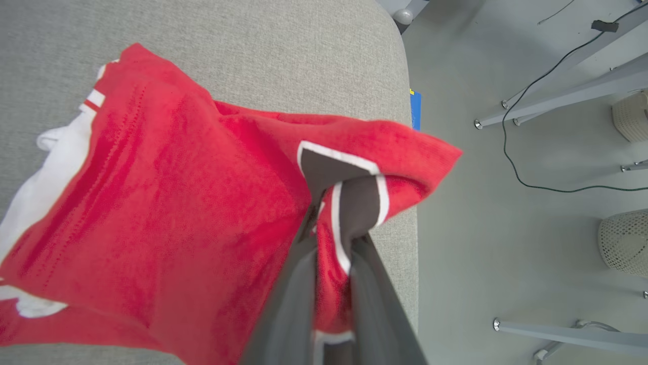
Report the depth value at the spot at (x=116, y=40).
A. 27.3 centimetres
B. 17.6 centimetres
B.
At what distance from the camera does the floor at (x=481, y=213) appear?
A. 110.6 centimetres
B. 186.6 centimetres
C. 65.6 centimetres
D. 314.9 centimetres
A.
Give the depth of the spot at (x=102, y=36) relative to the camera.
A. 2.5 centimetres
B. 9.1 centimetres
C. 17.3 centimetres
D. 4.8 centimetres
C.
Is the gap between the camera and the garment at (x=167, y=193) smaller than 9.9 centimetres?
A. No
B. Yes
A.
